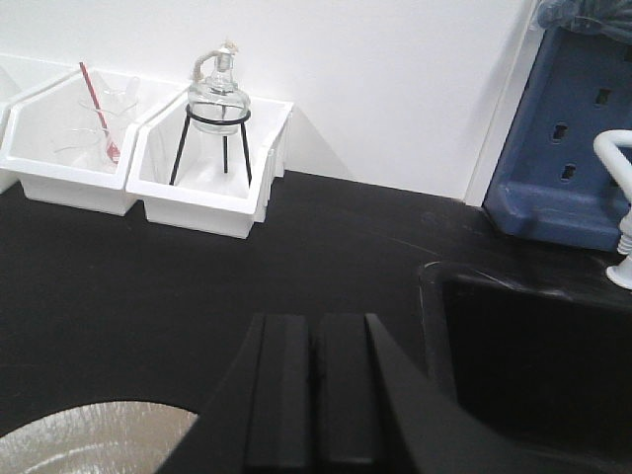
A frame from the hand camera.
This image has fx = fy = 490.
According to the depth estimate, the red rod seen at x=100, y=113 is 27 in from the camera.
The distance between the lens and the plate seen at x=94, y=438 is 13 in.
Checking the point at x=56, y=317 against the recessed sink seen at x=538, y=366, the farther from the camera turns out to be the recessed sink seen at x=538, y=366.
